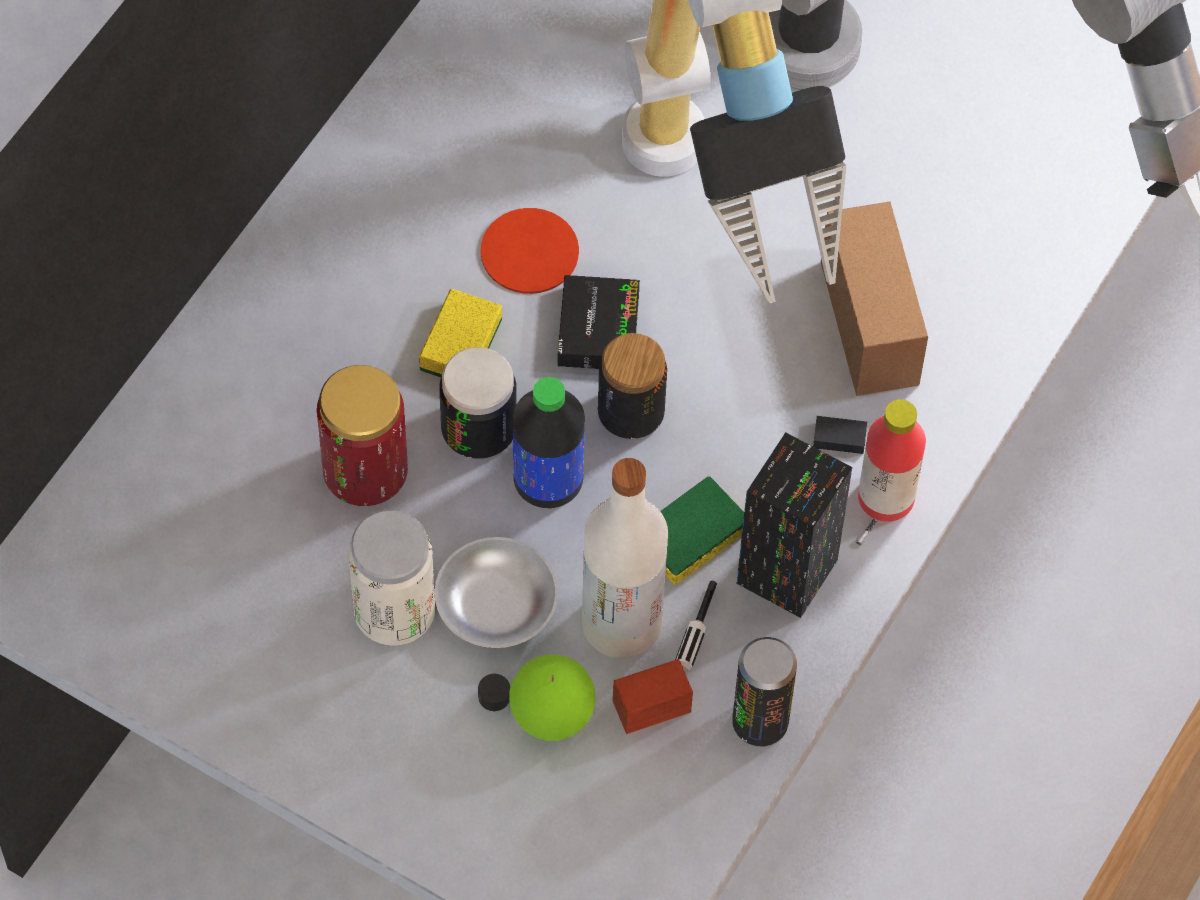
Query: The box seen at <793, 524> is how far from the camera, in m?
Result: 3.43
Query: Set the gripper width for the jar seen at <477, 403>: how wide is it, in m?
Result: 0.07
